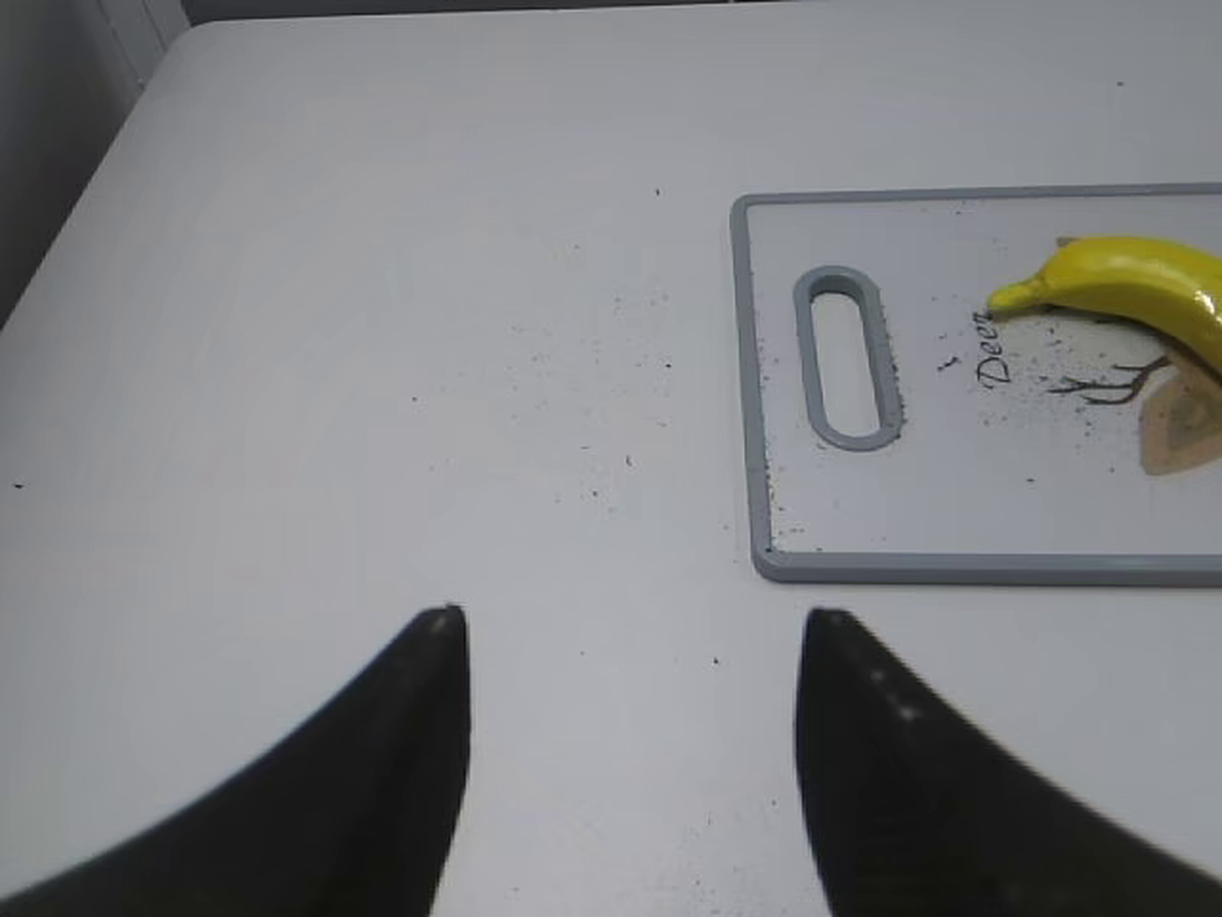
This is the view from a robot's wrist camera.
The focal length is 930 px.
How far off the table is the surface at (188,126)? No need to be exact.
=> about 0 centimetres
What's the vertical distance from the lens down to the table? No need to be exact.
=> about 33 centimetres
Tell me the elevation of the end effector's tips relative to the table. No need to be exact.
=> about 22 centimetres
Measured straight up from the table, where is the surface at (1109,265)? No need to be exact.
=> about 3 centimetres
